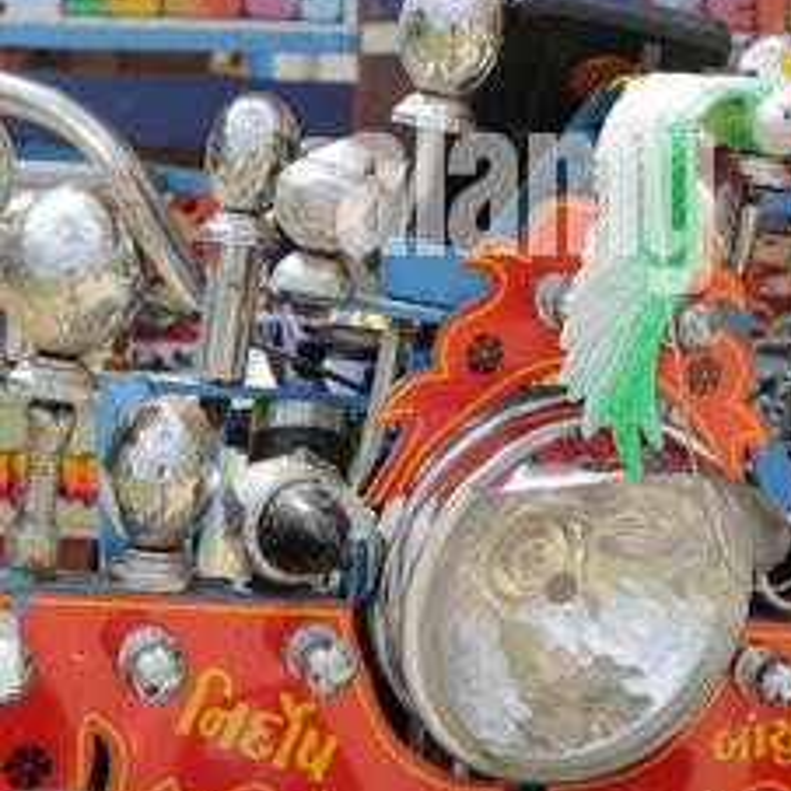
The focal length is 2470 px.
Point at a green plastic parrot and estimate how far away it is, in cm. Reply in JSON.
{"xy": [684, 236], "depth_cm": 113.5}
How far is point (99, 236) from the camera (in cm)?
116.3
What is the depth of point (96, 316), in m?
1.17
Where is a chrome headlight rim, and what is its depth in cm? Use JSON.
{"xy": [425, 603], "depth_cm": 115.1}
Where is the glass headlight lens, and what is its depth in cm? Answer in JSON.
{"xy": [565, 607], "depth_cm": 118.5}
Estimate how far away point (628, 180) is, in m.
1.14
